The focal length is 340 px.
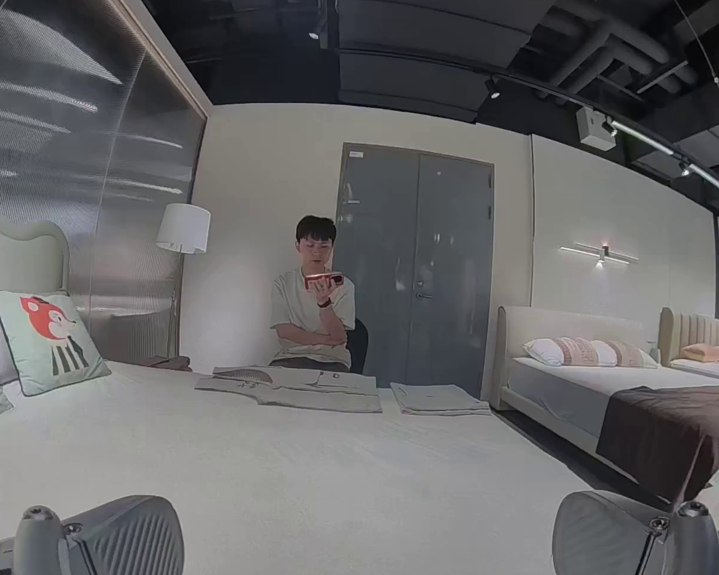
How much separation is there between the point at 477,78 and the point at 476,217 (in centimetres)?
125.3

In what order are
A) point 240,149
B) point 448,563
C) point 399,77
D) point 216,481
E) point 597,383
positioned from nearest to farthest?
point 448,563, point 216,481, point 597,383, point 399,77, point 240,149

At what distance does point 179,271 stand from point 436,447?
8.992 ft

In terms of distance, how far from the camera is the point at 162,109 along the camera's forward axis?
2.151m

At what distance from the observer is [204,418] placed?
77.0 centimetres

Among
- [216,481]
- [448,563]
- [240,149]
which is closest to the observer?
[448,563]

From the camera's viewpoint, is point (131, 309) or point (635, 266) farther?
point (635, 266)

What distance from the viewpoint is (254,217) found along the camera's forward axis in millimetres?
2856

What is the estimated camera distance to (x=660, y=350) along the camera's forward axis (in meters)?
2.856

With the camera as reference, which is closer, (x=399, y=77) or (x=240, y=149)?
(x=399, y=77)

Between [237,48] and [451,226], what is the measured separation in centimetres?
298.1

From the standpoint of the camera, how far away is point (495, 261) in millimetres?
2956

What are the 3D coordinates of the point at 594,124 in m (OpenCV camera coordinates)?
(2.552, -1.915, 2.909)

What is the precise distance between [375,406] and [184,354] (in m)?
2.335

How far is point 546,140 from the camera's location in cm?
304.1

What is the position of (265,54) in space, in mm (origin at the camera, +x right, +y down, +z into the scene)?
(-995, -2487, 2971)

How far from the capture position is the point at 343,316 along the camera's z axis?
1.599m

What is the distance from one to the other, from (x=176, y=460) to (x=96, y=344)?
167.5cm

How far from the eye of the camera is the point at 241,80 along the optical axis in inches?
116.47

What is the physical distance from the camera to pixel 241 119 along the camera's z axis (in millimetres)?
2927

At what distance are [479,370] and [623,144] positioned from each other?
342.4 cm

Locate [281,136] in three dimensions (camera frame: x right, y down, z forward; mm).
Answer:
(-722, -1425, 2930)

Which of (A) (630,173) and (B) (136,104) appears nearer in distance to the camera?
(B) (136,104)
